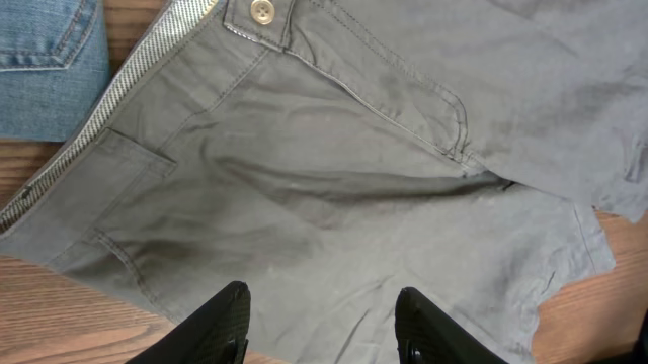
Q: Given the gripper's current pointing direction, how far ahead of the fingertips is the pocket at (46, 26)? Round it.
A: 11 cm forward.
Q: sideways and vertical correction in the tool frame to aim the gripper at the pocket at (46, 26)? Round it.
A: 14 cm left, 7 cm up.
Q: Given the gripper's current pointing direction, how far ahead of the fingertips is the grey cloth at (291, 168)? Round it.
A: 16 cm forward.
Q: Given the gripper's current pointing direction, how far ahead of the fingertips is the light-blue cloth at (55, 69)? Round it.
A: 10 cm forward.
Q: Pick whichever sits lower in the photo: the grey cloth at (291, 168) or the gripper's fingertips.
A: The gripper's fingertips.
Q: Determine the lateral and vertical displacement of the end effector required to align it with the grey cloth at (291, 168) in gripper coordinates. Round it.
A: 3 cm left, 3 cm down.
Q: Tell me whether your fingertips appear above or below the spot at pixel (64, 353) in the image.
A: Above.
